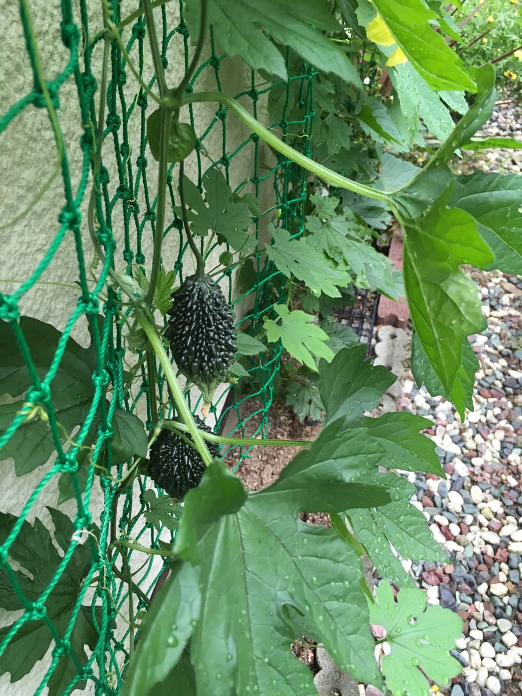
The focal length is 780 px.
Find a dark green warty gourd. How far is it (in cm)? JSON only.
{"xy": [202, 333], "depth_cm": 49.1}
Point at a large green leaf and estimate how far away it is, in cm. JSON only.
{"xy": [442, 282], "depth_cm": 40.6}
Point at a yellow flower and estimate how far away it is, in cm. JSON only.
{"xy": [385, 39], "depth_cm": 48.6}
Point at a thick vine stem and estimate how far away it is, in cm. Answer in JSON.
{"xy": [284, 146], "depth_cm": 44.4}
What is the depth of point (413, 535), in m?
0.58
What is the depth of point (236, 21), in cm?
38.7
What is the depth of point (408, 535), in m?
0.58
